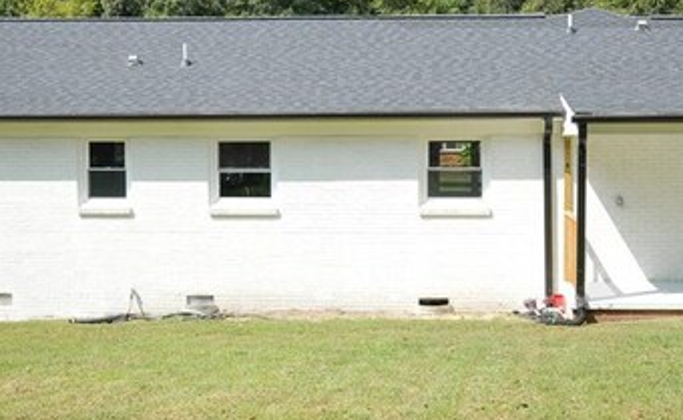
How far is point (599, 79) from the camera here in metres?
15.9

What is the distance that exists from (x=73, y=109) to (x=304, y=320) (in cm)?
532

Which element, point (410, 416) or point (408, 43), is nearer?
point (410, 416)

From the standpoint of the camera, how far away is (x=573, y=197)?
14.8 m

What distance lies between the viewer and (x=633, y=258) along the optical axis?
51.4 feet

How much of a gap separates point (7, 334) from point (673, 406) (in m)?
10.3

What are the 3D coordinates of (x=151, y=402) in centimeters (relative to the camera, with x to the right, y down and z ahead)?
(-172, 175, 901)

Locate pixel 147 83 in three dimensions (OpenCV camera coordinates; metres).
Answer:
(-3.44, -2.27, 17.16)

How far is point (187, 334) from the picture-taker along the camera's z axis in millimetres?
13739

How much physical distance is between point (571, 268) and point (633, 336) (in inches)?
107

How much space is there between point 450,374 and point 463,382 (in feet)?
1.45

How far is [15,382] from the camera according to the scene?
10442 millimetres

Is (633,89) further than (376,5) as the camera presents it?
No

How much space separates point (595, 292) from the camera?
1523 centimetres

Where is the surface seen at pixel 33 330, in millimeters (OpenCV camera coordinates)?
(-4686, 1820, 15115)

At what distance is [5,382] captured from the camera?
1048 cm

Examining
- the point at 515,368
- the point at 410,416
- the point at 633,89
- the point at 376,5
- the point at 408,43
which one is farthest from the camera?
the point at 376,5

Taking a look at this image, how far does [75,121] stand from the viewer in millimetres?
16112

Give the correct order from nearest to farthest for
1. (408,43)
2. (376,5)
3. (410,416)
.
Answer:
(410,416), (408,43), (376,5)

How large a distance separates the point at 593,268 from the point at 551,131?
2.43 meters

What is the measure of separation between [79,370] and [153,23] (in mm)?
10837

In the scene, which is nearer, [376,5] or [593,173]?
[593,173]

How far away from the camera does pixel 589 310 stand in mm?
14150
